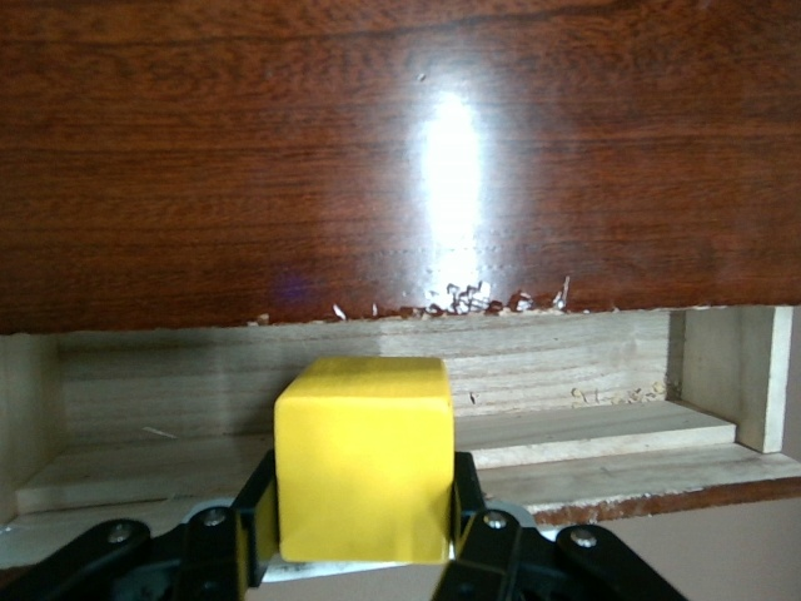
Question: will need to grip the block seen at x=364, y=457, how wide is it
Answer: 5 centimetres

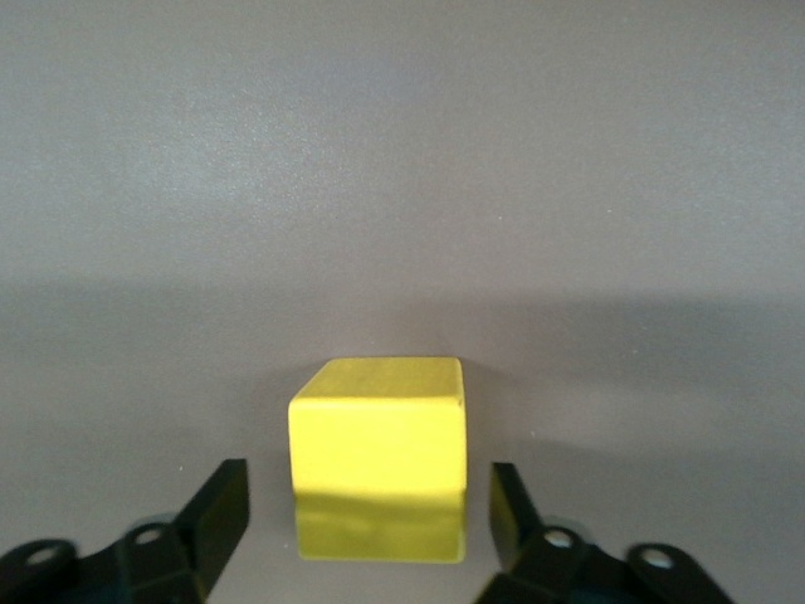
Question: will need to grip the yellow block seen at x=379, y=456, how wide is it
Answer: 5 centimetres

